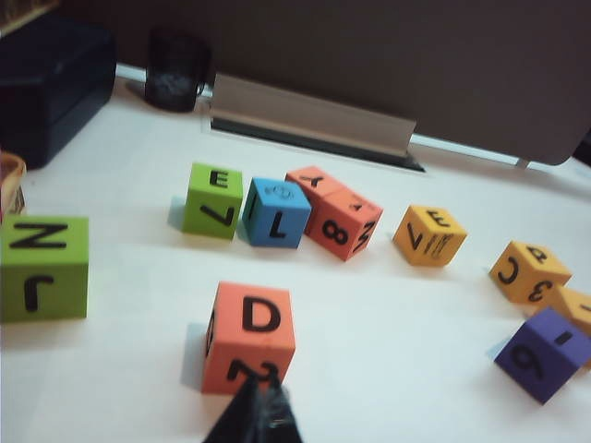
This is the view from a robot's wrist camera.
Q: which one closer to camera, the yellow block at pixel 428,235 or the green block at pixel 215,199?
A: the green block
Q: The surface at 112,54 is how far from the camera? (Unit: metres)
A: approximately 0.556 m
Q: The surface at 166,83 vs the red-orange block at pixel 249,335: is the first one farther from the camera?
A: yep
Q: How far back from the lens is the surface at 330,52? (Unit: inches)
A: approximately 27.5 in
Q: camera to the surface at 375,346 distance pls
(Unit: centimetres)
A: approximately 35.2 cm
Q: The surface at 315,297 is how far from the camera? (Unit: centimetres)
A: approximately 38.0 cm
